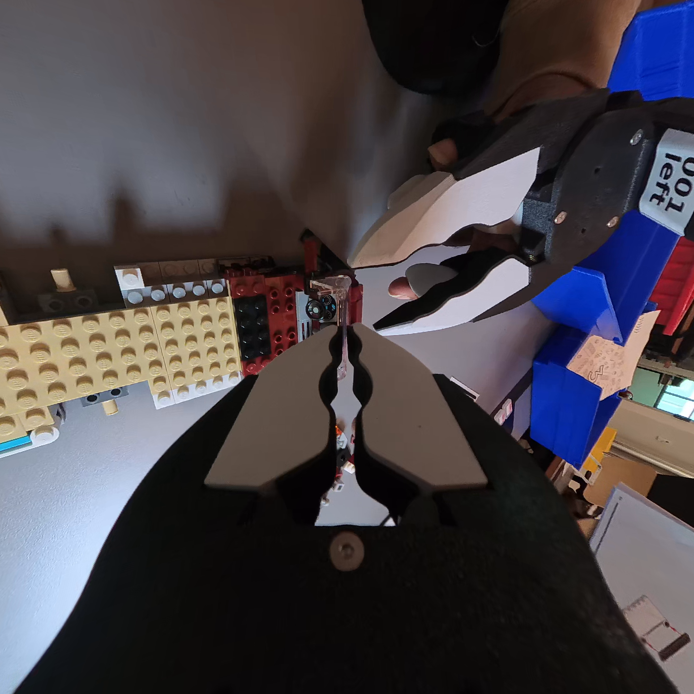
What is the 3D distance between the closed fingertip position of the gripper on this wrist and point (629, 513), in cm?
36.9

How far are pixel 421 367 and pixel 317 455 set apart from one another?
4.8cm

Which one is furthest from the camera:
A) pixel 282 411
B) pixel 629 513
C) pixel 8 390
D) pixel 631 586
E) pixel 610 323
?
pixel 610 323

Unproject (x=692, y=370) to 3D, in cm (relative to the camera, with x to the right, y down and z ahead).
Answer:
(508.0, 34.3, 428.3)

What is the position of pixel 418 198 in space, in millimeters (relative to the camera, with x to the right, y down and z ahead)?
(31, -63, 124)

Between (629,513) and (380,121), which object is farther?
(629,513)

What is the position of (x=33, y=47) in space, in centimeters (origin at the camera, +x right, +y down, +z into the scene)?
(-10.2, -9.8, 9.5)

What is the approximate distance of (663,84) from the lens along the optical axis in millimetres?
271

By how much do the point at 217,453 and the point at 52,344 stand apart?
89mm

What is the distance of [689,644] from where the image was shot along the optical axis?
9.43 inches

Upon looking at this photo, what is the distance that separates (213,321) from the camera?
13.8 cm

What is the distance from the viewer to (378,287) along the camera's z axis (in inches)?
8.87

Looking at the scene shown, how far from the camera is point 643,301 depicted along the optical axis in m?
0.407

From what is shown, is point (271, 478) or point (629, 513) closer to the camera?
point (271, 478)

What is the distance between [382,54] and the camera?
163 mm

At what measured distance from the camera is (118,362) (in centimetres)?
12.1

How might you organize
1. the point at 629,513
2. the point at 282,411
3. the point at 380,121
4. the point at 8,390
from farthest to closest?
the point at 629,513
the point at 380,121
the point at 8,390
the point at 282,411

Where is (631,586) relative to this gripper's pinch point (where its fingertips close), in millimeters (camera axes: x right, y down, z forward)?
(259, 226, 121)

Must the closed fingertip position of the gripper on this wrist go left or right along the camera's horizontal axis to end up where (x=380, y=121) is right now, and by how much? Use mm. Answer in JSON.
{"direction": "right", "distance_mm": 21}

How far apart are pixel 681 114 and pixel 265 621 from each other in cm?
22.8

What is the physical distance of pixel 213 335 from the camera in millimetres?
140

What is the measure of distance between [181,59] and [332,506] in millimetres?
323

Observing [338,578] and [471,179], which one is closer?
[338,578]

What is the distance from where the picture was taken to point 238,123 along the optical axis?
0.136 m

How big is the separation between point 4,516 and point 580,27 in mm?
370

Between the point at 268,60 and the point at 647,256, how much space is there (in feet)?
1.777

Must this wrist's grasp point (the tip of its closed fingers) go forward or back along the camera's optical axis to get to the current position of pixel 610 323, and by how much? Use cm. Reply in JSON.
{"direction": "forward", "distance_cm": 19.0}
